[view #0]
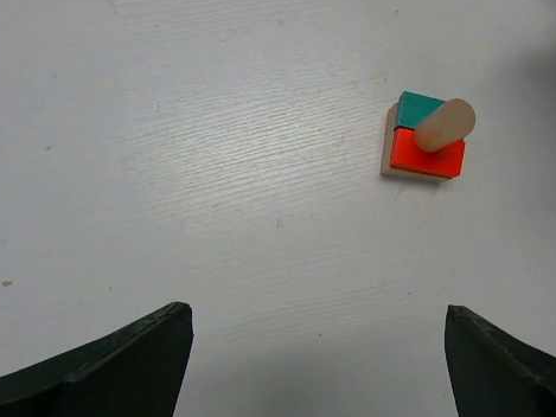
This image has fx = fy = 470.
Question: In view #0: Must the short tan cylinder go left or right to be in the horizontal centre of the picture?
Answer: left

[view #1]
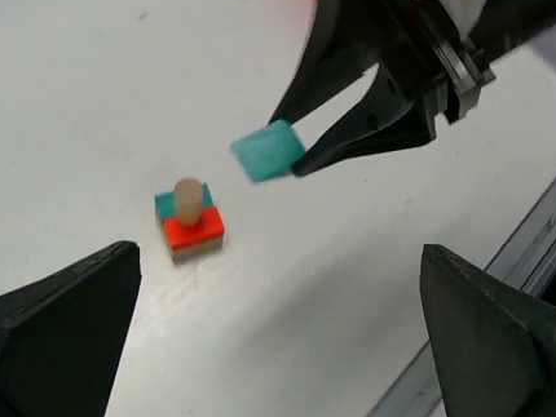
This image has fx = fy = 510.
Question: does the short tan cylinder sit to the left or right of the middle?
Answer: left

